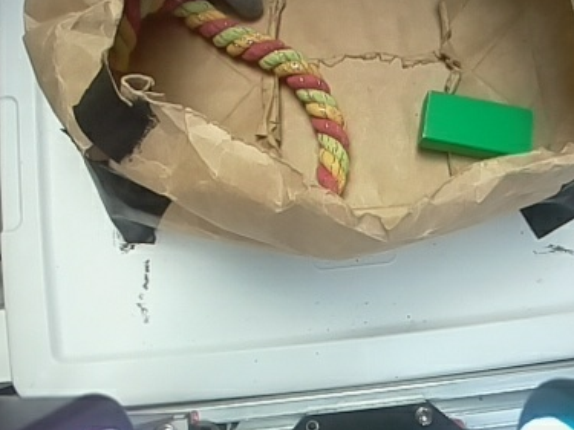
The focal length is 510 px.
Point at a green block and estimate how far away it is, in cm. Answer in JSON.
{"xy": [476, 124], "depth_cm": 27.9}
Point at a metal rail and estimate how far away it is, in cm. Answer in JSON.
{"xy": [490, 387], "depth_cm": 28.1}
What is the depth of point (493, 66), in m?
0.30
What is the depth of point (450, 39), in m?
0.30
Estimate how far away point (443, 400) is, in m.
0.28
